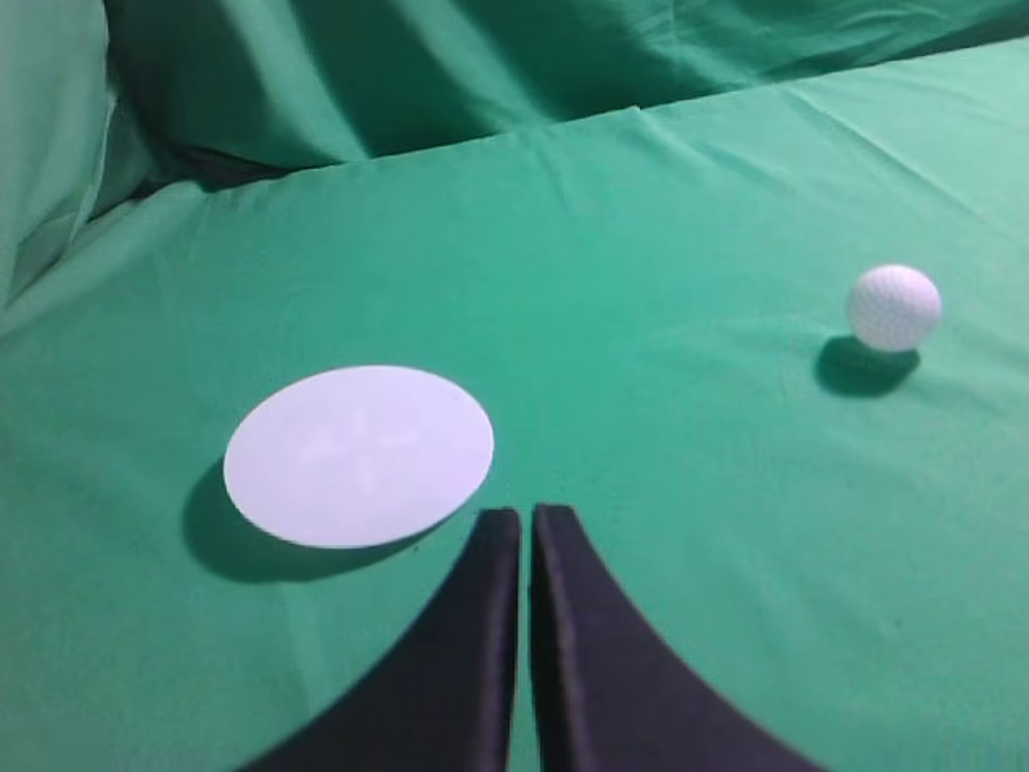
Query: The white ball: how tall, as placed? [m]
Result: 0.039 meters.
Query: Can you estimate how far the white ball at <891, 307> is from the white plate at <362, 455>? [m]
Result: 0.246 meters.
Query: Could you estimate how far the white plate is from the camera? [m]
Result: 0.358 meters.
